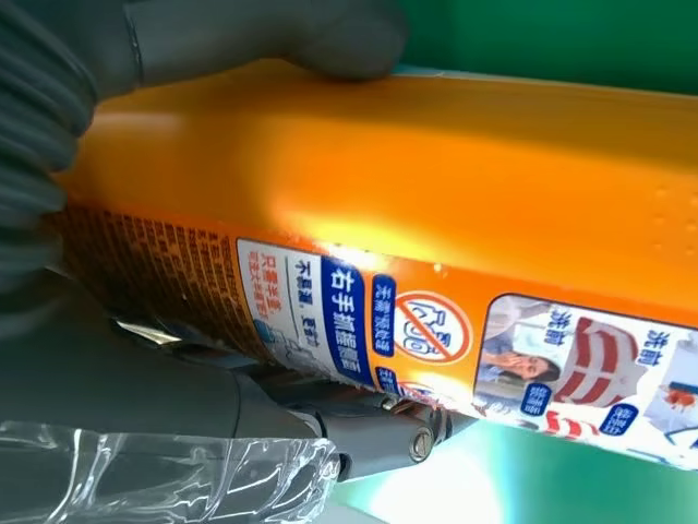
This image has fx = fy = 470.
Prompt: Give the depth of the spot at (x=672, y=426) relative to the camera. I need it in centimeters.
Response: 8.0 cm

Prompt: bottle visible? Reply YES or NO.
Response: YES

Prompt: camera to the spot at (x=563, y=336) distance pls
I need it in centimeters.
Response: 8.1 cm

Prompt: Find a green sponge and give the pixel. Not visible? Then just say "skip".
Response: skip

